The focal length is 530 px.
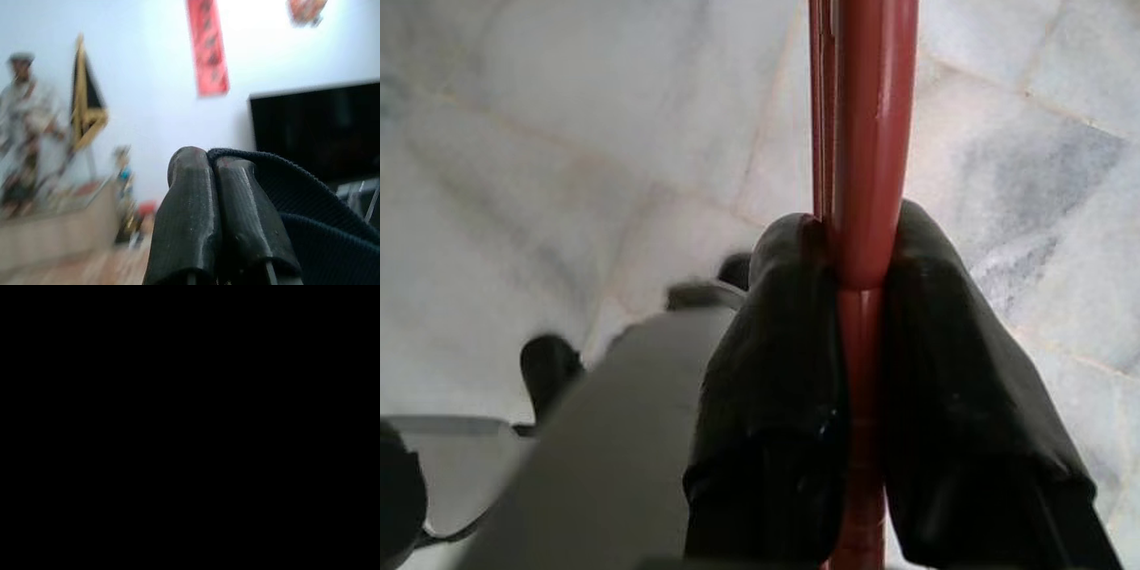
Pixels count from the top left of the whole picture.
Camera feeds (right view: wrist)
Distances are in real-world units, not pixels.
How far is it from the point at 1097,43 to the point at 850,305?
699 millimetres

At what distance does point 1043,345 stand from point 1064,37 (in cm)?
36.2

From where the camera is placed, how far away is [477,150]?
0.62 metres

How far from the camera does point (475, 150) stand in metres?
0.62

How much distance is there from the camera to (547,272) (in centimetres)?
62.9

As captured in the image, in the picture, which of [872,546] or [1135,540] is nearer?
[872,546]

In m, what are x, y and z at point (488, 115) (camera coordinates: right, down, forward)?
(-0.317, -0.199, 0.611)

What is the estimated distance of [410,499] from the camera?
0.33 m

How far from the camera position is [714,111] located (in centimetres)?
60.2

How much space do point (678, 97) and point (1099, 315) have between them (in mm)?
570

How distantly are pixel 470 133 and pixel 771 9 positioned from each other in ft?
1.24

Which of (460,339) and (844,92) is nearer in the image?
(844,92)

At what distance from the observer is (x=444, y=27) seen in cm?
60.2

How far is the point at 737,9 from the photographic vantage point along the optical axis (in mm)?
589

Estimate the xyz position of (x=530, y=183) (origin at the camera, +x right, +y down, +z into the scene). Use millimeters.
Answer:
(-270, -119, 619)

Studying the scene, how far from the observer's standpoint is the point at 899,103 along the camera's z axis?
0.203 ft
